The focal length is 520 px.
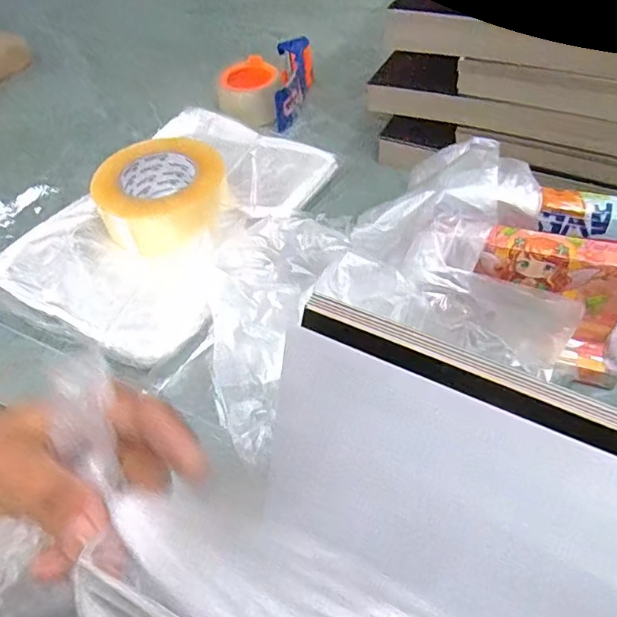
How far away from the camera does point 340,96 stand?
2.502 feet

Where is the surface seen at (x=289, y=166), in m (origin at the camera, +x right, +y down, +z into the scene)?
(-0.022, -0.166, 0.614)

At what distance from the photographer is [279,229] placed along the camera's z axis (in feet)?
1.531

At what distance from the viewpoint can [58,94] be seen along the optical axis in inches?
31.71

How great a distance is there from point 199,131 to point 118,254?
21.9 centimetres

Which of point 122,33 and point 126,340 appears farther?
point 122,33

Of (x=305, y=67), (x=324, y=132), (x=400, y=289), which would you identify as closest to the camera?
(x=400, y=289)

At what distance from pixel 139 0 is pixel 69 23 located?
16.1cm

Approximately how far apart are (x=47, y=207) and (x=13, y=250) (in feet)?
0.347

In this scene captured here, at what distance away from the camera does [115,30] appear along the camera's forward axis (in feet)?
3.267

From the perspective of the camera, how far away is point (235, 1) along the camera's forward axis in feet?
3.325

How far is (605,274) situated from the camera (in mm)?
369

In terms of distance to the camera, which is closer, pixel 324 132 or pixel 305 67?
pixel 324 132

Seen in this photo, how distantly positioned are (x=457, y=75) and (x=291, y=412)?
44.1 cm

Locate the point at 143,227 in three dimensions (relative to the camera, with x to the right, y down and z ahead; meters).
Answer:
(-0.162, -0.079, 0.513)

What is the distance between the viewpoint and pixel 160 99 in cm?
80.0

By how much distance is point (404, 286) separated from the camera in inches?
15.27

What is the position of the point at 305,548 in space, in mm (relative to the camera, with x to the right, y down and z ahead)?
(-1, 117, 255)

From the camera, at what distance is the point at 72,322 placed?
477 mm

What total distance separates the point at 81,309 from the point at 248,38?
0.657m

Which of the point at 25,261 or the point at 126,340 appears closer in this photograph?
the point at 126,340

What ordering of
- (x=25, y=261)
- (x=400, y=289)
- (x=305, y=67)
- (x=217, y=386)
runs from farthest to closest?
(x=305, y=67) > (x=25, y=261) > (x=217, y=386) > (x=400, y=289)

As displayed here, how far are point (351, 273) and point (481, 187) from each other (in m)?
0.129
